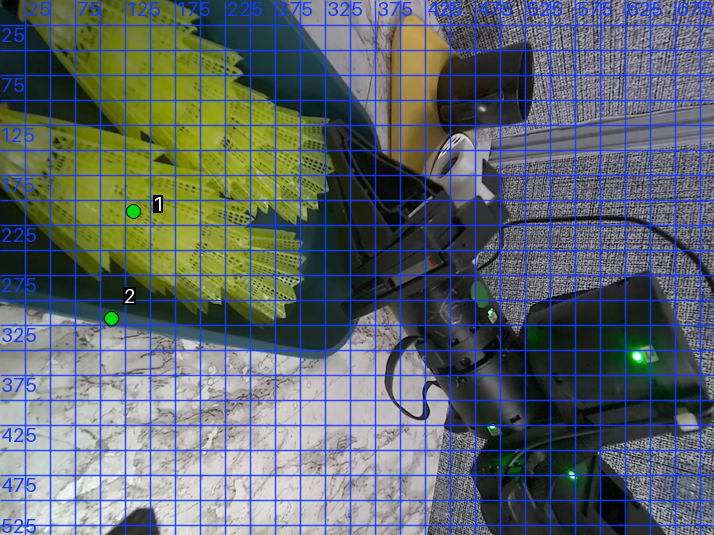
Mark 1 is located 14 centimetres from the end effector's fingertips.
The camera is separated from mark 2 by 14 centimetres.
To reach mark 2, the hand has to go left.
